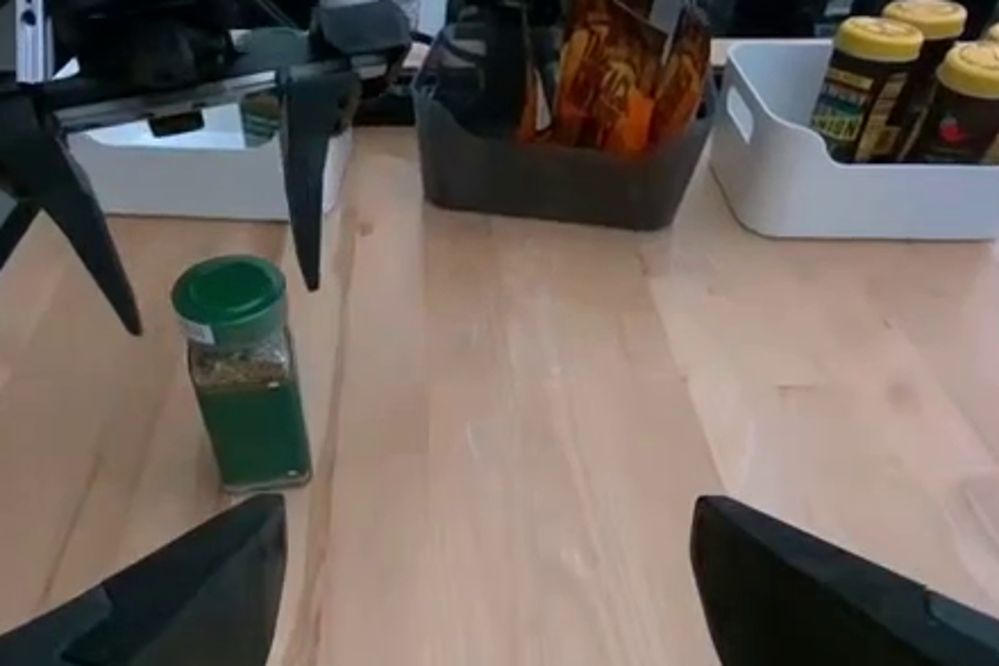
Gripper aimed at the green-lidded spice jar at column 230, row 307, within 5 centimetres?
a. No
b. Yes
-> a
